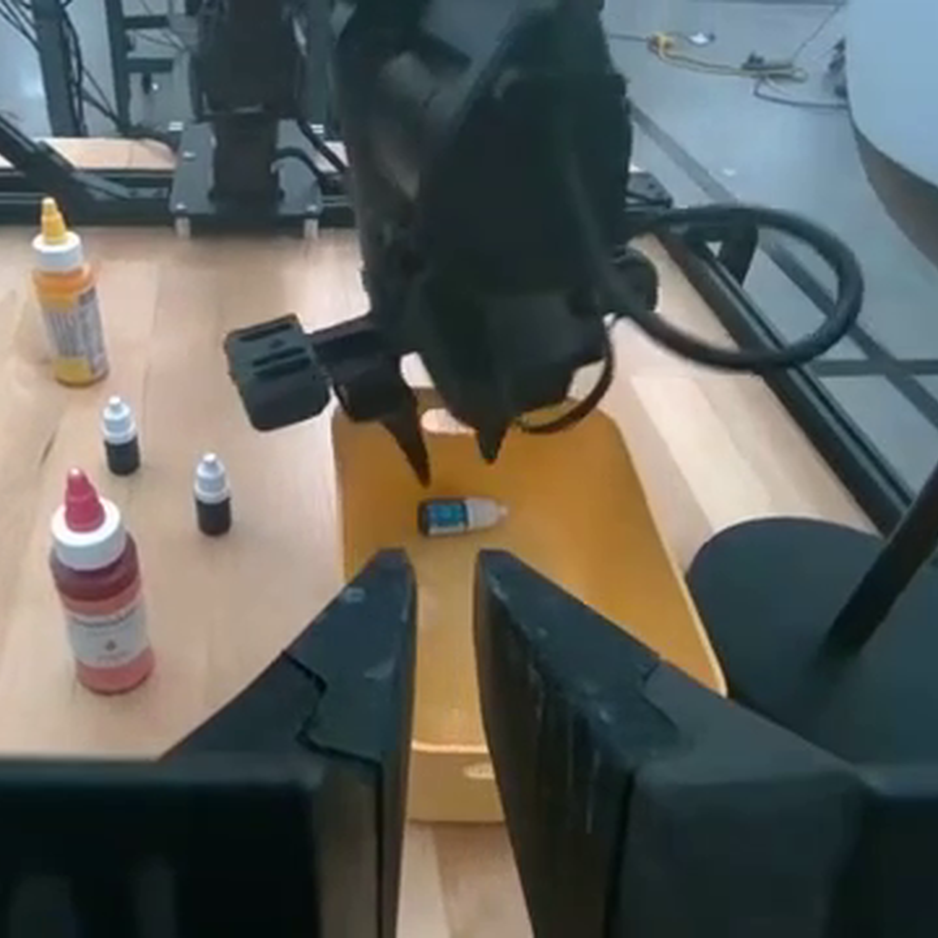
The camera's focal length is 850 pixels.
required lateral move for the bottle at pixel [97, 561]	left
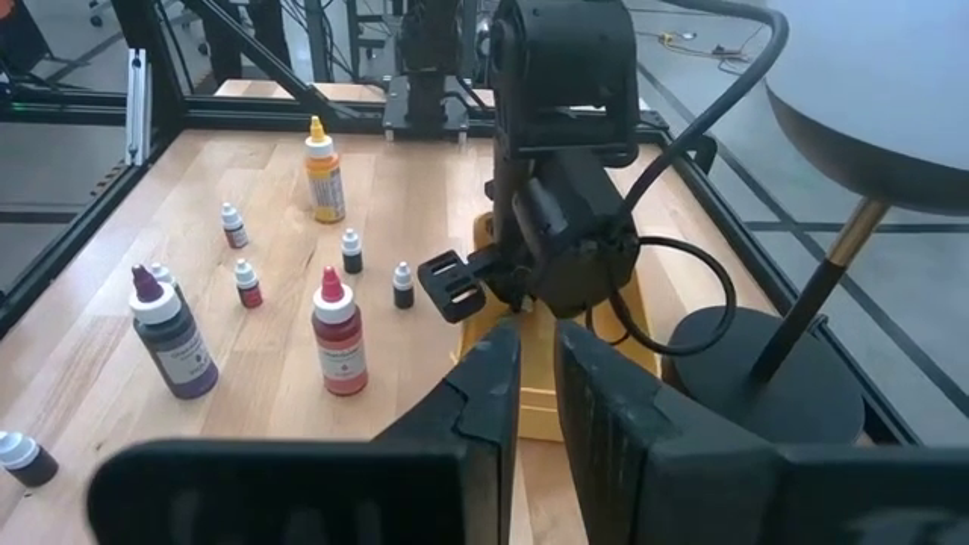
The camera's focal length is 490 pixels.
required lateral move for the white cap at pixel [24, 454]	left
